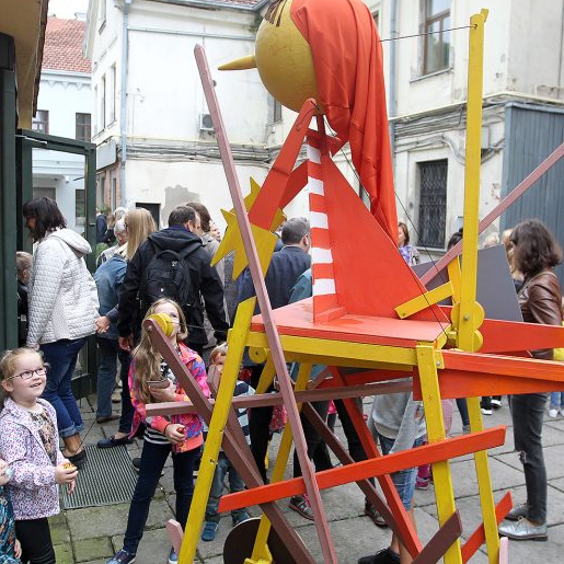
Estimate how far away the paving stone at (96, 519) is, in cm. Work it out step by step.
Endpoints: (66, 524), (126, 518)
Physical span ~ 36.2 cm
Apparent span = sqrt((126 - 66)**2 + (524 - 518)**2) = 60 px
Focal length ~ 630 px
Depth = focal length * physical span / apparent span = 630 * 36.2 / 60 = 380.1 cm
